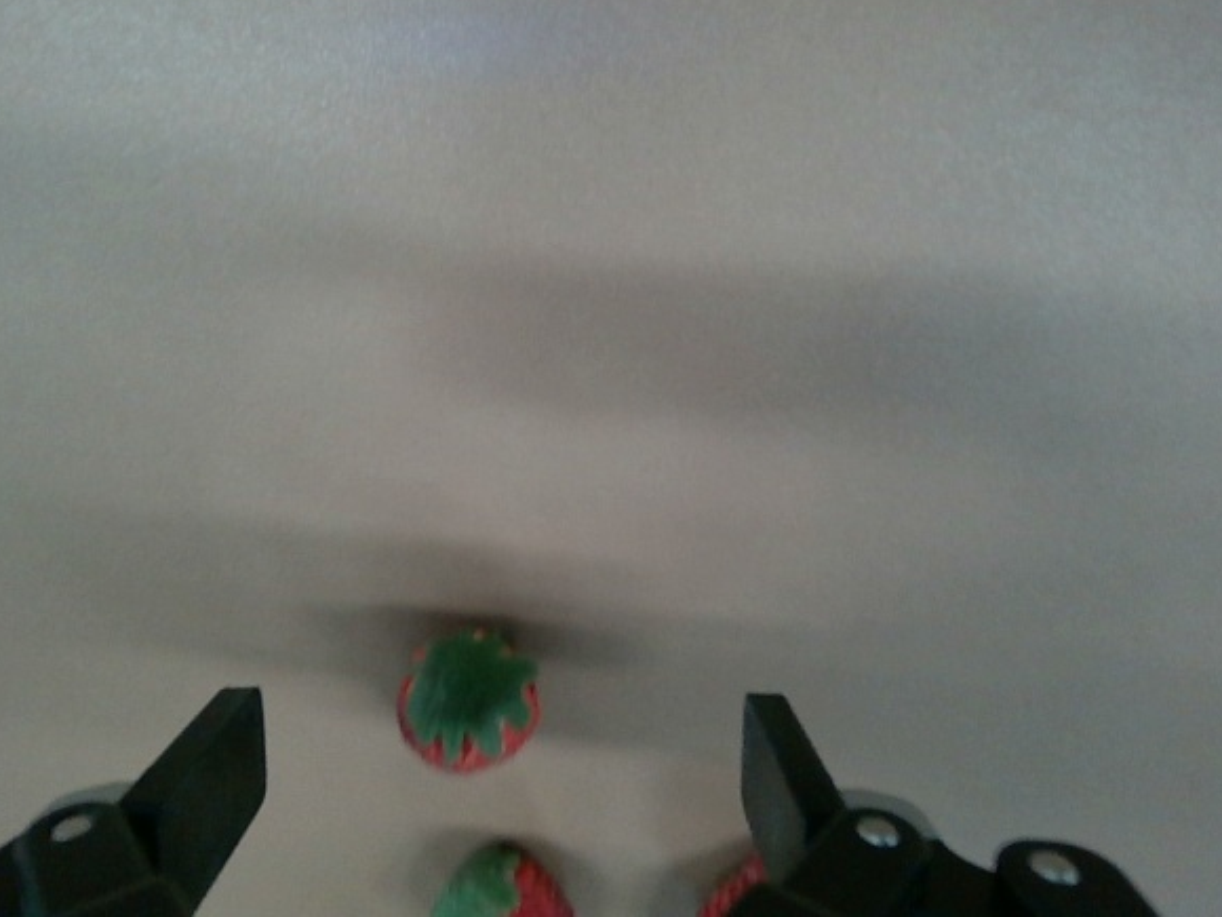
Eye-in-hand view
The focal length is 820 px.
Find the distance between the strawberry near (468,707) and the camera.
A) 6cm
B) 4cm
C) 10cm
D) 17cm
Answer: D
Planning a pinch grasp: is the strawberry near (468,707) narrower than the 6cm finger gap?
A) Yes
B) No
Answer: A
